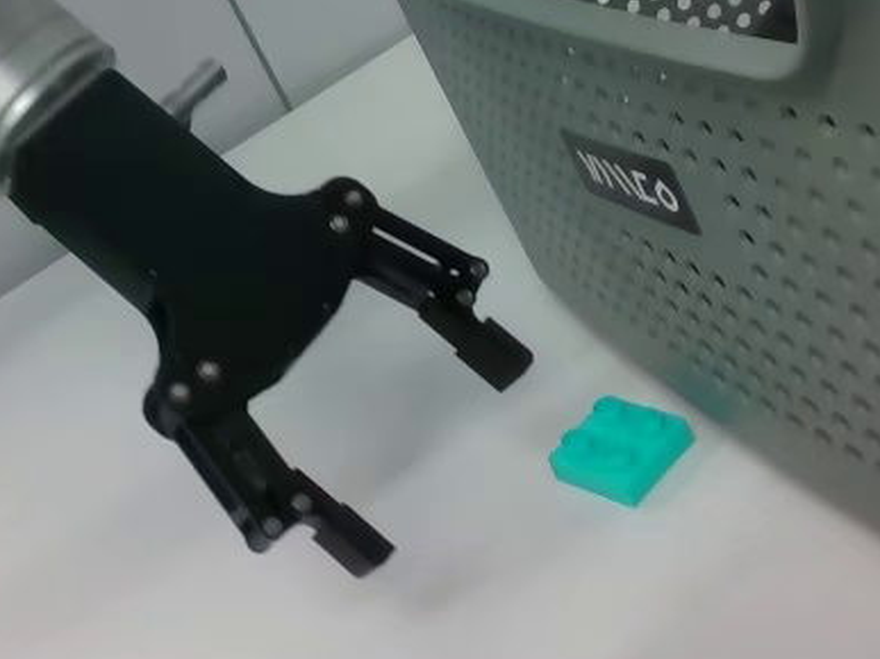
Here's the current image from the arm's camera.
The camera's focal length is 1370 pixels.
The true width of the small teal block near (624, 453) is 31 mm.
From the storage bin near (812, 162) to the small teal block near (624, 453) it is 163 mm.
